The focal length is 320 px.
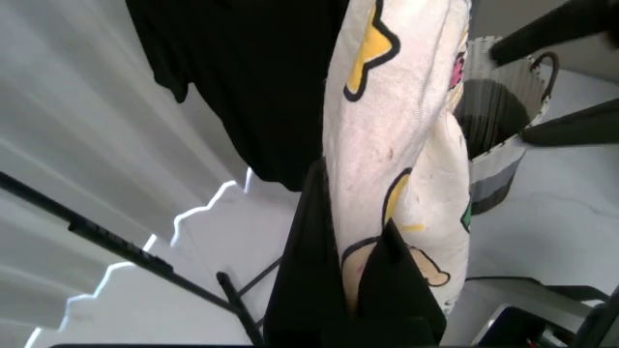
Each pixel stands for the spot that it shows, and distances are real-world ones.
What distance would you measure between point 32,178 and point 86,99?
0.329 metres

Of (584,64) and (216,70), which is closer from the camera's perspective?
(216,70)

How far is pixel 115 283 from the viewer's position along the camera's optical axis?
1.343 metres

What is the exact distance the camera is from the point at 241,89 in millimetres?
674

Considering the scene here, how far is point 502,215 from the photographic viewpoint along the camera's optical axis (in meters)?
1.116

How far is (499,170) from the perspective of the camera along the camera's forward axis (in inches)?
34.22

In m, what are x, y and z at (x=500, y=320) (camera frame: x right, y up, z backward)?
(0.448, -0.335, -0.721)

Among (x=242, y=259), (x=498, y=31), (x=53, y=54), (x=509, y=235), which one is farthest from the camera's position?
(x=498, y=31)

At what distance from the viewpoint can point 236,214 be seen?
4.614 feet

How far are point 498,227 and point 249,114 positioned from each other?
942 millimetres

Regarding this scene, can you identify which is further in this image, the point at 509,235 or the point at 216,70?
the point at 509,235

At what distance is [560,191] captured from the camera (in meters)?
1.107

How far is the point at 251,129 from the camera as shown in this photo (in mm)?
788

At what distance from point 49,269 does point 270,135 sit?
1.197 m

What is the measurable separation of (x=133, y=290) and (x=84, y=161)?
565mm

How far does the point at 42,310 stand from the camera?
1261 millimetres

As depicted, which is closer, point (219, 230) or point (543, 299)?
point (543, 299)

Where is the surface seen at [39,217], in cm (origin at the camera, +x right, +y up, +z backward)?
(-98.5, -15.6, -114.6)

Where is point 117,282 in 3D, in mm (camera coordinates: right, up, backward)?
(-815, -462, -1344)

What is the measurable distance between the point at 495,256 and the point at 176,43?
3.682 ft

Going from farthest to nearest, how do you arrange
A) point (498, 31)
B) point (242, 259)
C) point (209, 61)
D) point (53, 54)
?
point (498, 31) > point (242, 259) > point (53, 54) > point (209, 61)

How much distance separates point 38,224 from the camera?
116.6 centimetres

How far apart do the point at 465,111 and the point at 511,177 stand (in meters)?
0.330
